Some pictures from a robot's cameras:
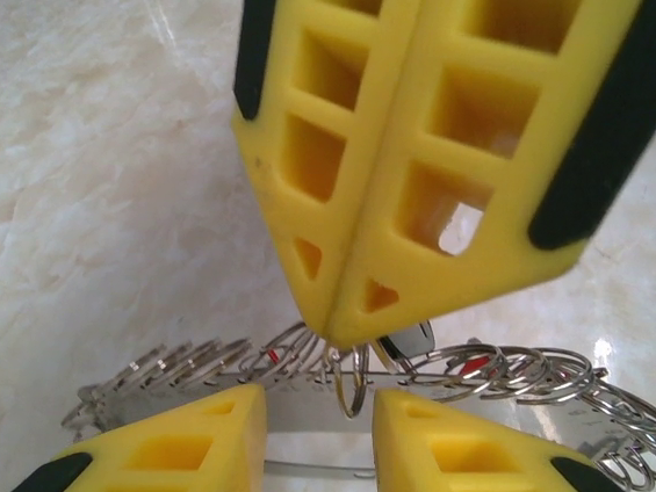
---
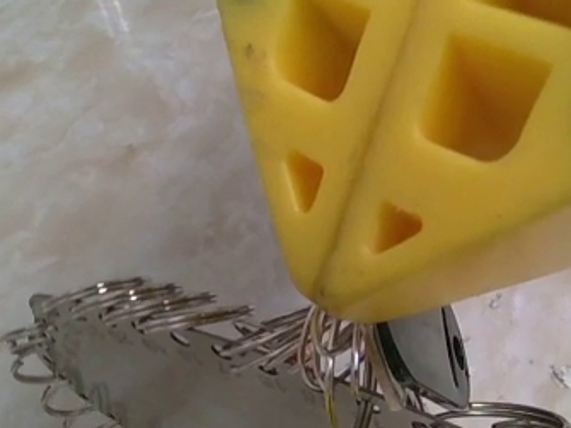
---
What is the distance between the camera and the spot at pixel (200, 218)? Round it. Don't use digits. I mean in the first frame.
Thirty-one centimetres

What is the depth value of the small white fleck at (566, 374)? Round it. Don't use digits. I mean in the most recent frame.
Twenty-seven centimetres

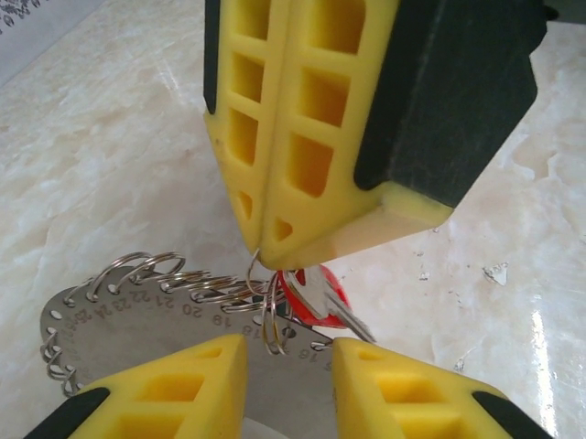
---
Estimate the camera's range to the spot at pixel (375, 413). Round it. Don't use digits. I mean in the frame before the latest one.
Twelve centimetres

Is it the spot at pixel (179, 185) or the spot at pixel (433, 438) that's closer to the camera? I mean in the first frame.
The spot at pixel (433, 438)

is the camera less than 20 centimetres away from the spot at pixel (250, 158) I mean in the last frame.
Yes

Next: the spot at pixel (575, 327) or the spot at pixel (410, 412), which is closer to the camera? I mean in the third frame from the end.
The spot at pixel (410, 412)

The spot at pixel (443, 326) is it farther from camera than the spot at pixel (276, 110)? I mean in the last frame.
Yes

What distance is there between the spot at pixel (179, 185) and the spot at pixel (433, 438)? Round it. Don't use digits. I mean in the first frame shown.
Thirty centimetres

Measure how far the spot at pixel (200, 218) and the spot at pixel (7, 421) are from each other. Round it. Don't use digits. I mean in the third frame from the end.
Sixteen centimetres

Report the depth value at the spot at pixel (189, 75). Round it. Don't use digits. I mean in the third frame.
Forty-two centimetres

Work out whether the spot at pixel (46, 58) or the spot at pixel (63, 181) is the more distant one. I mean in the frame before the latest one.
The spot at pixel (46, 58)

